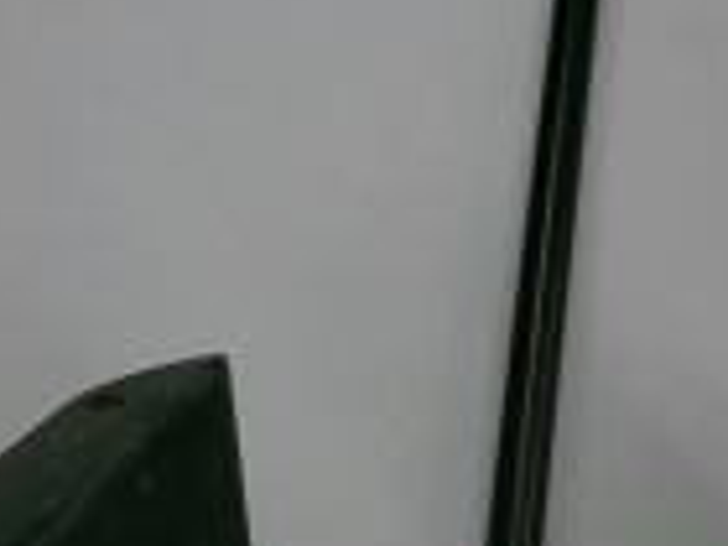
how far away is the spot at pixel (564, 106) from the camera in this shot
No need to be exact.
The depth is 7 in.
Estimate the real-world distance between the brush located at (548, 205) and the spot at pixel (174, 283). No need to be exact.
Roughly 2 in in a straight line.
Compute the norm of the vector from the spot at pixel (117, 215) to the spot at pixel (621, 382). No need to be exact.
My estimate is 3 in.
depth check: the spot at pixel (507, 533) vs the spot at pixel (117, 215), which is farther
Probably the spot at pixel (117, 215).
camera to the brush located at (548, 205) distance pls
No need to be exact.
About 6 in from the camera.
So how far is the spot at pixel (564, 106) from the spot at pixel (226, 158)? No need to be exact.
My estimate is 2 in.
Work out how far the spot at pixel (621, 382) is from the camera's viewpoint. No need to be exact.
About 6 in from the camera.
Range to the spot at pixel (122, 283)? No need to be exact.
Estimated at 7 in.
